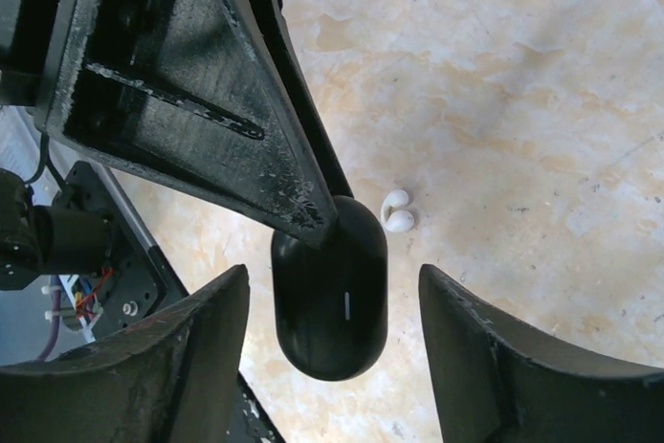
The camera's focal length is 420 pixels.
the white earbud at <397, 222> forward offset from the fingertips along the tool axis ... 86 millimetres
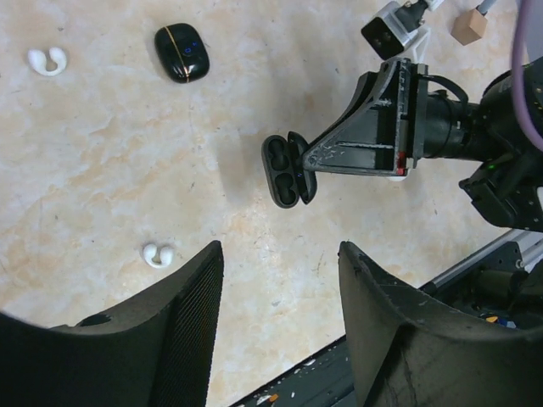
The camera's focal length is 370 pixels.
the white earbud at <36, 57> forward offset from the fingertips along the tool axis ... 203 millimetres
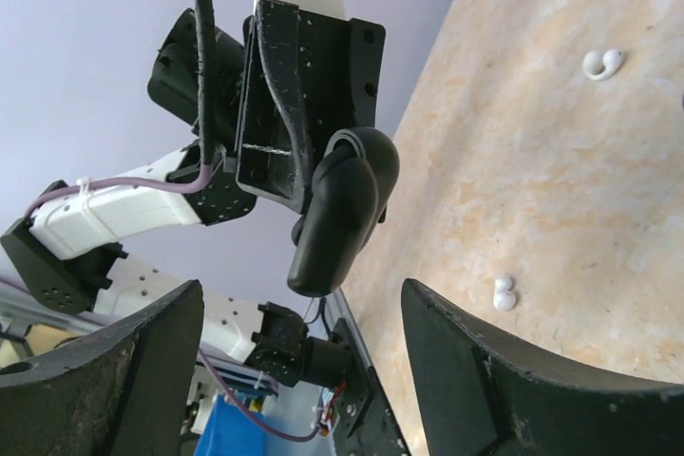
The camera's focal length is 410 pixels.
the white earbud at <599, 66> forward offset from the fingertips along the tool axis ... 217 millimetres
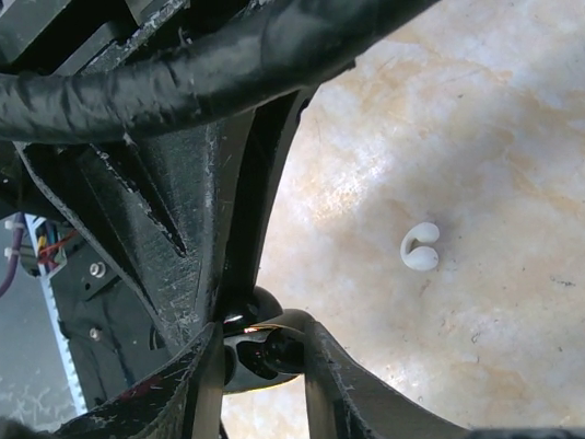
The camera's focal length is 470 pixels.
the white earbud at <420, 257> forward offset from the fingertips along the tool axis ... 94 millimetres
